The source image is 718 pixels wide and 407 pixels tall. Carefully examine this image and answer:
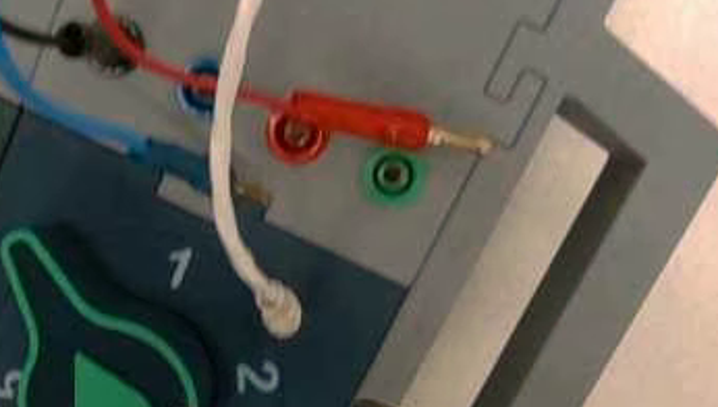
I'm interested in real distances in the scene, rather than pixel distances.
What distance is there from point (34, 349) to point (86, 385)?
0.01 metres

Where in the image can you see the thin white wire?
[221, 125]

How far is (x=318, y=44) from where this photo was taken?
198mm

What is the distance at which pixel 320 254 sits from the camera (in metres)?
0.20

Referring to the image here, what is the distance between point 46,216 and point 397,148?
8.3 centimetres

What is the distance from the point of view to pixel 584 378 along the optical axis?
207 millimetres

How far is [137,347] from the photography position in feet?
0.61

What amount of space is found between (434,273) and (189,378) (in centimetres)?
6.0

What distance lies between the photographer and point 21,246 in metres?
0.18

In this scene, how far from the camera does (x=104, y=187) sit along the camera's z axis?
0.663 ft

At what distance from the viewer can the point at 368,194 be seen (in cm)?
20.2

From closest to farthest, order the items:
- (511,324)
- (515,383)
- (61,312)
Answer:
(61,312), (515,383), (511,324)

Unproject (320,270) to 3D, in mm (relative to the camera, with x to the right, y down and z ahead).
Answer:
(-10, 16, 204)

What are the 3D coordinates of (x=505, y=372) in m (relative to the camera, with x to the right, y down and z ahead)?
(0.034, 0.041, 0.217)

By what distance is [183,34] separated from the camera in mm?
198

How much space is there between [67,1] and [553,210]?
165mm

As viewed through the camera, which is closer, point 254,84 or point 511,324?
point 254,84

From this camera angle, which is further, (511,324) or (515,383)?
(511,324)
